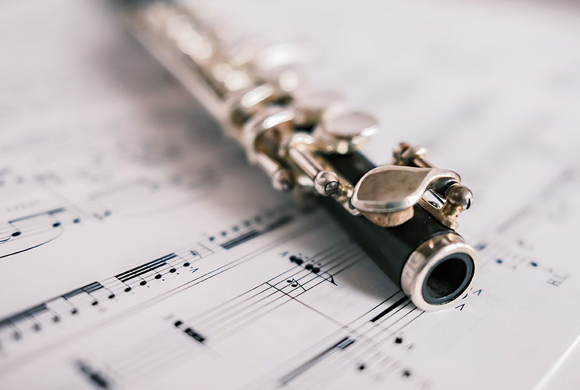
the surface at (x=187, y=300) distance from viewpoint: 7.1 inches
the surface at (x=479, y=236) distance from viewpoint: 8.0 inches
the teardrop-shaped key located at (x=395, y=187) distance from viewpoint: 6.8 inches
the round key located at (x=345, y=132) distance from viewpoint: 7.7 inches
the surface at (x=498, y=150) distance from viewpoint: 9.6 inches
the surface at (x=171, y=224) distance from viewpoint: 8.2 inches
